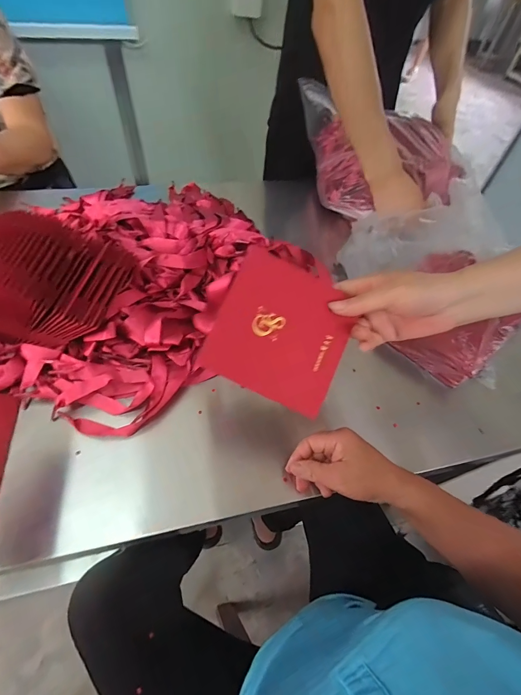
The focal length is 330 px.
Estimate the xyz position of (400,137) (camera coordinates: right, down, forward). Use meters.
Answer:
(0.287, -0.432, 0.670)

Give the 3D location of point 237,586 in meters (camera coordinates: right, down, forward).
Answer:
(-0.075, 0.762, 1.042)

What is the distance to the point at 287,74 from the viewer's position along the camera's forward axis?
0.78 m

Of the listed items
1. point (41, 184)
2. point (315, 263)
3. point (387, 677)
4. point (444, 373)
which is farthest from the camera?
point (41, 184)

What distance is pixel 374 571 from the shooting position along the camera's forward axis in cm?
46.9

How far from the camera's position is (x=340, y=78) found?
1.706 feet

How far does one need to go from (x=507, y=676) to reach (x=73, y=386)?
476mm

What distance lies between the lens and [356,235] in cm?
60.3

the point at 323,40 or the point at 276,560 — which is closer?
the point at 323,40

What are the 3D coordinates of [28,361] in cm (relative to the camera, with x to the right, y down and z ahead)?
(-30.7, 1.9, 43.1)

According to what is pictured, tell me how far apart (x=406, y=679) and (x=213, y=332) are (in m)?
0.30

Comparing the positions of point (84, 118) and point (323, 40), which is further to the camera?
point (84, 118)

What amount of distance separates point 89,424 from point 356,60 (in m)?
0.65

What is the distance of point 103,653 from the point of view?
44.0 cm

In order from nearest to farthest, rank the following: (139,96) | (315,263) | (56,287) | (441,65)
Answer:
(56,287), (315,263), (441,65), (139,96)

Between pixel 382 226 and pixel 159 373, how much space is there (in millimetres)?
457

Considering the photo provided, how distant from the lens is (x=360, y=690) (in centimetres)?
21.9

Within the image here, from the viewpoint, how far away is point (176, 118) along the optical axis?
1254 mm

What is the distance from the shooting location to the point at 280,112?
2.724ft

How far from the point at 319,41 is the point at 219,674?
97.7 centimetres

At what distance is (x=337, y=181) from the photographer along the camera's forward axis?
2.213ft

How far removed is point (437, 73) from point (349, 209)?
417 millimetres
